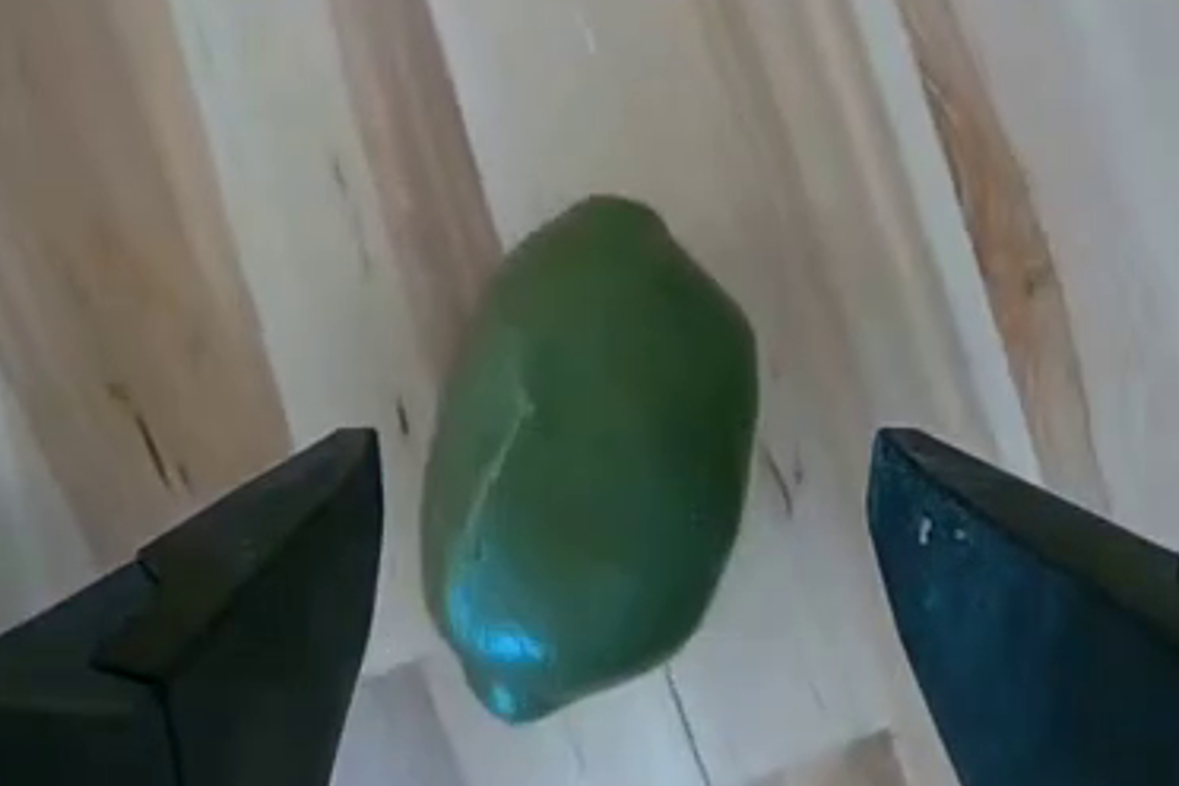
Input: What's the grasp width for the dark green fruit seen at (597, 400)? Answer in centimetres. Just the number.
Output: 4.4
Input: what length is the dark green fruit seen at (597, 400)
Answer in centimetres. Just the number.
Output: 7.6
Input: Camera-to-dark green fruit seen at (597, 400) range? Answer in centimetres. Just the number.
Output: 13.7
